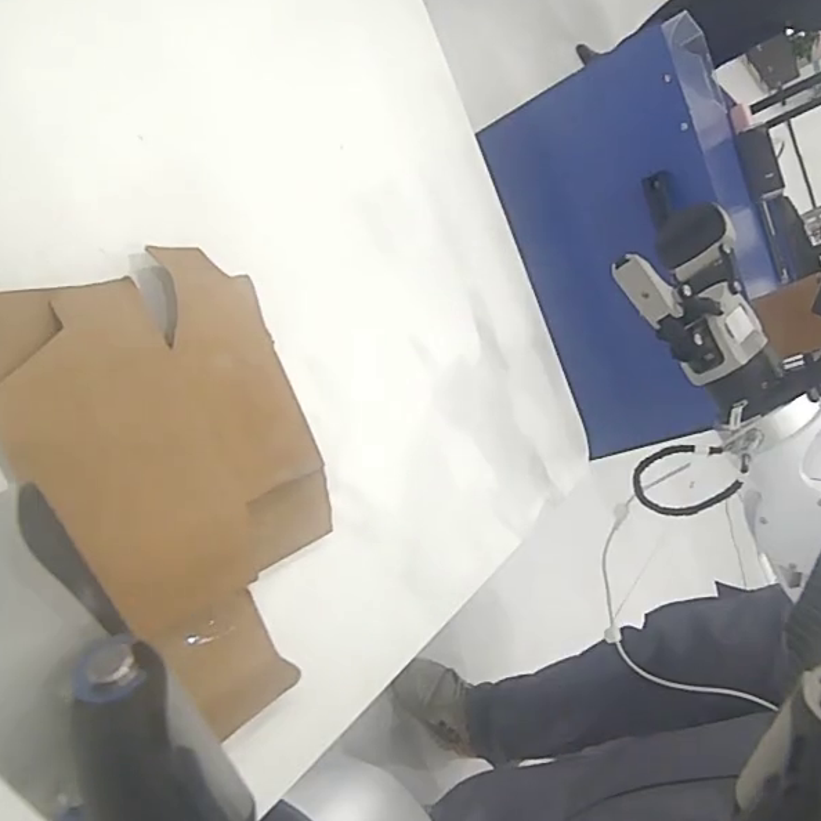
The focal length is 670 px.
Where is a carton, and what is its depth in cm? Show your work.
Position in the image: (143, 437)
Endpoints: (89, 285), (262, 710)
Size in pixels = sqrt((262 - 89)^2 + (710 - 285)^2) = 459 px
Physical size: about 20.9 cm
Depth = focal length * physical size / size in pixels = 670 * 20.9 / 459 = 30.5 cm
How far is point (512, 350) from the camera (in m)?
0.629
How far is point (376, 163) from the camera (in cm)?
51.9
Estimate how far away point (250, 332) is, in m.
0.356
